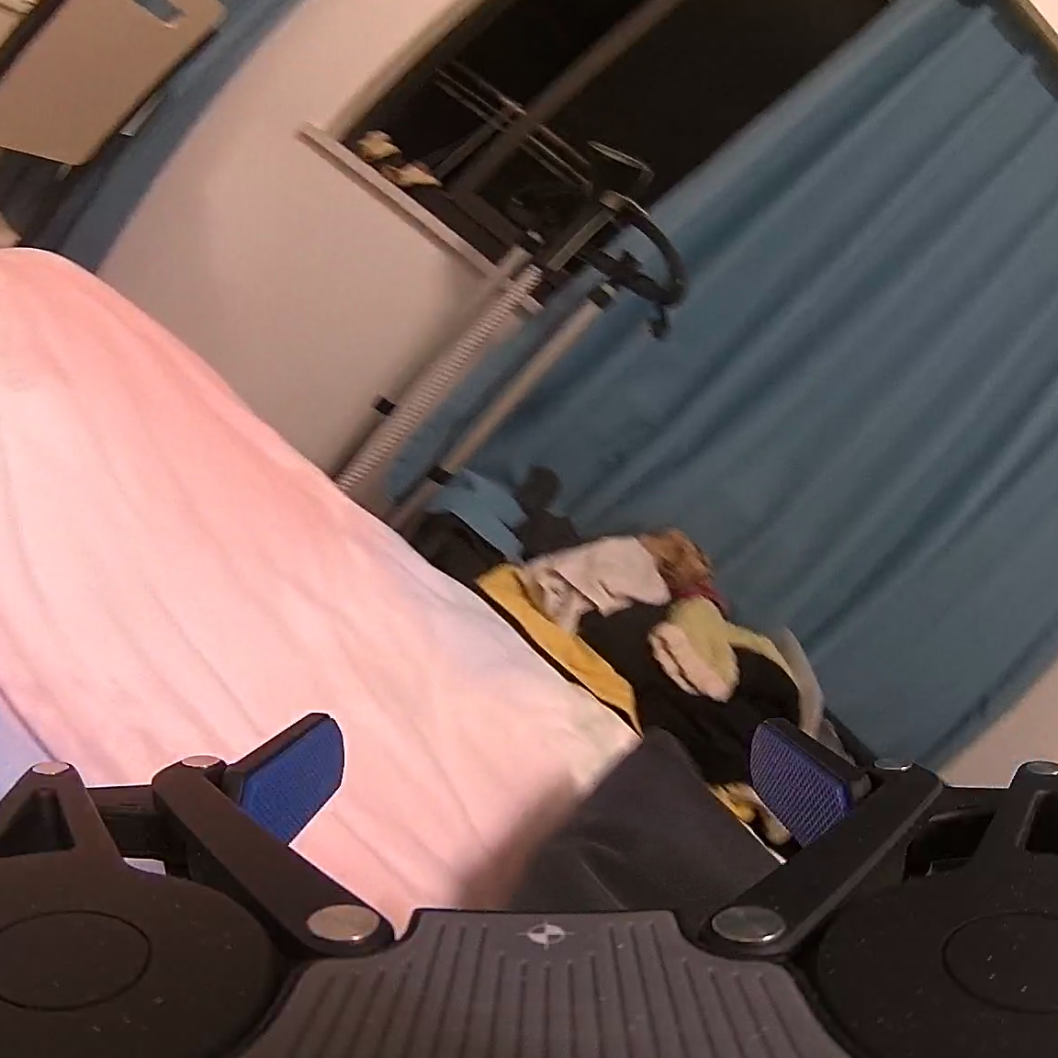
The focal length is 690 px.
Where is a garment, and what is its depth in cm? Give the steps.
Location: (613, 572)
Edges: (582, 546), (603, 614)
Span in the image = √((603 - 582)² + (614 - 546)²) = 71 px
Physical span ≈ 13.0 cm
Distance from the camera = focal length × physical span / span in the image = 690 × 13.0 / 71 = 126.3 cm
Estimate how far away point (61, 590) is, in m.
0.241
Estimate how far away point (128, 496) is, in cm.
31.2
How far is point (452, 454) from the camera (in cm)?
117.8
